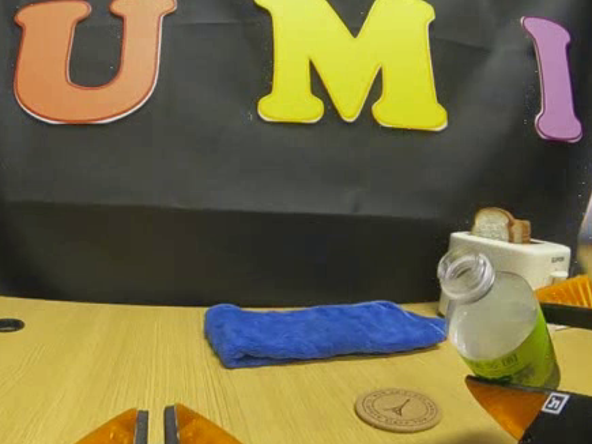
what is distance of pixel <214, 204> to the camera -> Approximately 68.8 cm.
Is pixel <29, 331> nearer the camera than pixel <302, 4> is? (Y/N) -> Y
Now find how far pixel <29, 331> is from pixel <15, 109>. -> Close to 45.1 cm.
Could you estimate how far pixel <353, 206> is from the camera? -> That's 72.8 cm.
What's the 3D distance pixel <353, 206> to pixel <214, 204>? -> roughly 23.1 cm
Next: pixel <15, 109> or pixel <402, 22>, which is closer to the camera? -> Pixel <15, 109> is closer.
If I'm looking through this camera, how far away is pixel <124, 79>? -> The depth is 67.1 cm.
